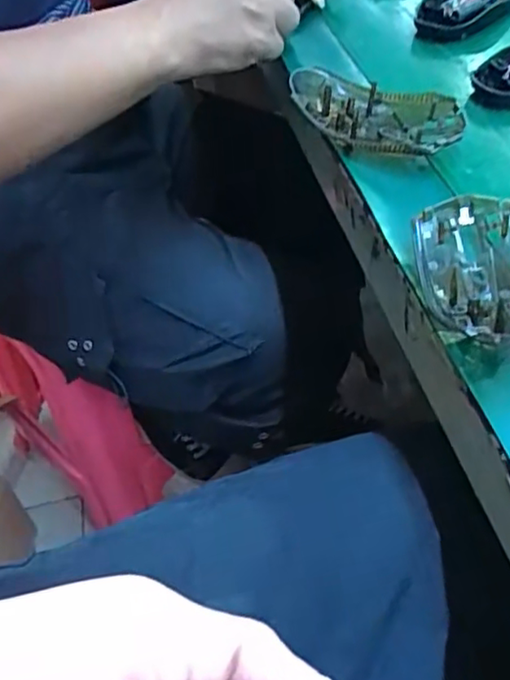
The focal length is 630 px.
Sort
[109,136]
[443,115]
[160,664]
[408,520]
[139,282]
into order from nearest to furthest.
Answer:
[160,664] < [408,520] < [443,115] < [139,282] < [109,136]

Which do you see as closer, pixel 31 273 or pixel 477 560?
pixel 477 560

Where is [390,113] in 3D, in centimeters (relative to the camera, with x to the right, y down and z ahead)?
(9.2, -15.4, 42.8)

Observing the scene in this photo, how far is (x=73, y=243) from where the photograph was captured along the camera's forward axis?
21.05 inches

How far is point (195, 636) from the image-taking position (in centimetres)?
16.2

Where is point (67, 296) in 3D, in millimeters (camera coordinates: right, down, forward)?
(-170, -39, 577)

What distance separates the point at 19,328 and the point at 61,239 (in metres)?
0.16

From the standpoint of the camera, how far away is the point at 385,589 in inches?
11.91

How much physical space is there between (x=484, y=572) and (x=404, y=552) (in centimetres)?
6.4

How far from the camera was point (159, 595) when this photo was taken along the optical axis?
6.54 inches

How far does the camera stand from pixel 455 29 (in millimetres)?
492

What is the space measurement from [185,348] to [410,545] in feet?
0.98

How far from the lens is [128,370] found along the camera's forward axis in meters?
0.58

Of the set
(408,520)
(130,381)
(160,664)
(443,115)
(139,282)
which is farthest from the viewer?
(130,381)

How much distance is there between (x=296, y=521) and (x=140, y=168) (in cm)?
51.9

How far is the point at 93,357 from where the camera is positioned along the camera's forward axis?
58.9 cm

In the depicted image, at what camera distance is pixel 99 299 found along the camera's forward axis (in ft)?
1.84

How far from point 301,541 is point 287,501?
25mm

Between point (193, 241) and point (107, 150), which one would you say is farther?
point (107, 150)

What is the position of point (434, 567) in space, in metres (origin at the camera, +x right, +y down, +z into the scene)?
(0.088, 0.112, 0.305)

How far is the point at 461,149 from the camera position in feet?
1.26

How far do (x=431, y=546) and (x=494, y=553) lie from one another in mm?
57

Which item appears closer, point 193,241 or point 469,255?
point 469,255
